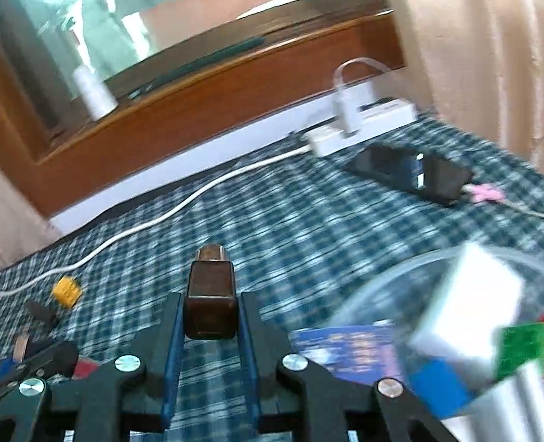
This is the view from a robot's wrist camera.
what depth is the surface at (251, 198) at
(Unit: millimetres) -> Around 438 mm.
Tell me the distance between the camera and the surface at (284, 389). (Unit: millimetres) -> Around 76 mm.
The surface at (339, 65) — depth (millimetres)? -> Around 518 mm.
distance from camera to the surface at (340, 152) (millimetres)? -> Around 458 mm.
